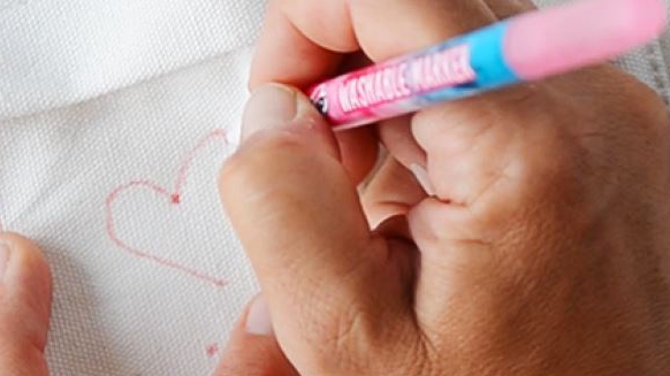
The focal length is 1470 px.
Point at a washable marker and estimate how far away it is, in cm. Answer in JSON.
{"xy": [497, 58], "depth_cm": 23.6}
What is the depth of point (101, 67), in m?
0.33
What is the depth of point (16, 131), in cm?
33.5
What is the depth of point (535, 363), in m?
0.28
